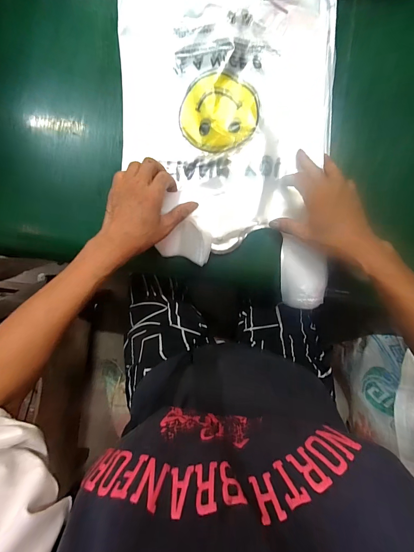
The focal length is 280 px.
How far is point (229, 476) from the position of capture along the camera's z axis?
23.1 cm

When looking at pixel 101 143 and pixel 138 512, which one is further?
pixel 101 143

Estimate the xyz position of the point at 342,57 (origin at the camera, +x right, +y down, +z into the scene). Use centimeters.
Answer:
(20.5, -33.2, 39.4)

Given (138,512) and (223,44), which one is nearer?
(138,512)

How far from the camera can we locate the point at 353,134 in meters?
0.404

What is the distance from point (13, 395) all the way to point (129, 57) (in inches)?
18.41

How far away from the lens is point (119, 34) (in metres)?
0.387

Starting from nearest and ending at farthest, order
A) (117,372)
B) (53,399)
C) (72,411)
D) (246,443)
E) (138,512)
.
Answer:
(138,512)
(246,443)
(117,372)
(53,399)
(72,411)

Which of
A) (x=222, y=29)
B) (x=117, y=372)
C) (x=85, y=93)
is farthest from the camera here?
(x=117, y=372)

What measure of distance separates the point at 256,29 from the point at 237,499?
53.3 cm

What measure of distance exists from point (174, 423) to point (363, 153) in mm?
443

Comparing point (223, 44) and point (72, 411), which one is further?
point (72, 411)

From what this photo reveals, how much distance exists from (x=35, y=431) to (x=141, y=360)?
0.816 feet

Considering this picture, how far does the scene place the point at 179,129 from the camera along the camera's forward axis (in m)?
0.406

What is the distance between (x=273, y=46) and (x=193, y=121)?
157 mm

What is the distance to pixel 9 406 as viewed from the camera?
30.5 centimetres

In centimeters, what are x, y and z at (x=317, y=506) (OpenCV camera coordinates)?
(7.9, 16.4, 21.6)

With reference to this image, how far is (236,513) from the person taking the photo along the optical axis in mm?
207

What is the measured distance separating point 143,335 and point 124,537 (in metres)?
0.349

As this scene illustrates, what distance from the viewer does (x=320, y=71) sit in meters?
0.383

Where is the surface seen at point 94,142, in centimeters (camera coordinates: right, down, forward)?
(-17.5, -20.8, 42.1)

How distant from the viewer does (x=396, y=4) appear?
380 mm

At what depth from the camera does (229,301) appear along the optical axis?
596 mm
